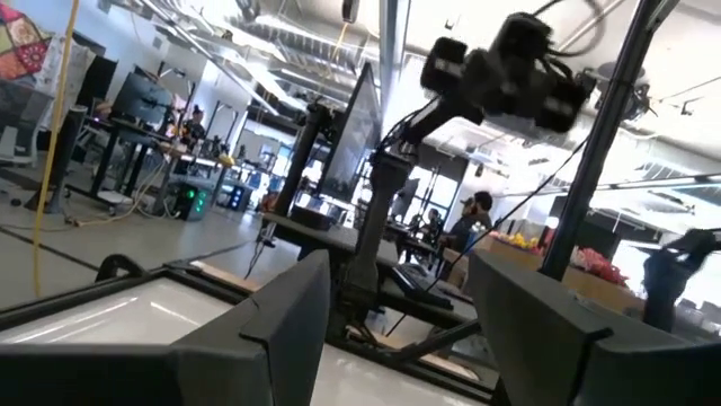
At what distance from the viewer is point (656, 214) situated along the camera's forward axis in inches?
175.55

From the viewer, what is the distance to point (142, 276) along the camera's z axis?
0.71 m

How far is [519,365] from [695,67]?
383.4 centimetres

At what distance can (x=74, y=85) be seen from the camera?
4.80 meters

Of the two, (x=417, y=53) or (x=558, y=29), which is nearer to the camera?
(x=558, y=29)

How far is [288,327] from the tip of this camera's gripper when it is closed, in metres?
0.05

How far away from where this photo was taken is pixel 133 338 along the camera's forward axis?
1.717ft

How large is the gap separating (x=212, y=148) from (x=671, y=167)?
221.16 inches

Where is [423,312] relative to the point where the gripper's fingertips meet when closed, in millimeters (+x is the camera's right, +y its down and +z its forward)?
(171, 305, 1001)

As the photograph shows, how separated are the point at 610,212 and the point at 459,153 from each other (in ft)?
6.95

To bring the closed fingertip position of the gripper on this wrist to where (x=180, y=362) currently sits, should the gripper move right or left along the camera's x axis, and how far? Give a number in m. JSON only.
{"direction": "left", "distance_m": 0.029}

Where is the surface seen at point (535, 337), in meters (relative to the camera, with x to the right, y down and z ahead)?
(0.034, 0.026, 0.071)

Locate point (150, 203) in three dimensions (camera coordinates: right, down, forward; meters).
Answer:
(-2.966, -0.041, 5.040)

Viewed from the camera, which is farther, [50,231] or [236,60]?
[236,60]

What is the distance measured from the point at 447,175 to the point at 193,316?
493.8cm

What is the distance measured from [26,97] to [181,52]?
2.25 m

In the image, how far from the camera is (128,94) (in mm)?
4382

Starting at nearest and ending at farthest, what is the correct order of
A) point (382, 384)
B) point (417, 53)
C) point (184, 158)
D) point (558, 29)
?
point (382, 384) → point (558, 29) → point (417, 53) → point (184, 158)

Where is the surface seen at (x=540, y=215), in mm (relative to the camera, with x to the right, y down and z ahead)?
(2176, 116, 4478)

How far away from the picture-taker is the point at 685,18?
2.41 metres

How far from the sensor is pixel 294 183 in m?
1.29

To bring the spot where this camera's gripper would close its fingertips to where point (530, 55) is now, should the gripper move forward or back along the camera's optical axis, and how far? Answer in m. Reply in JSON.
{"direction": "forward", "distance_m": 0.319}

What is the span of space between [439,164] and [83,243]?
432.3cm

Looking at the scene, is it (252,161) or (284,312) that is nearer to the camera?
(284,312)

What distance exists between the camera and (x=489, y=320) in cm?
9.1

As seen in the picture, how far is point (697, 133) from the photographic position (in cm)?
333.2

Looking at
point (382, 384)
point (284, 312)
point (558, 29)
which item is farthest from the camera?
point (558, 29)
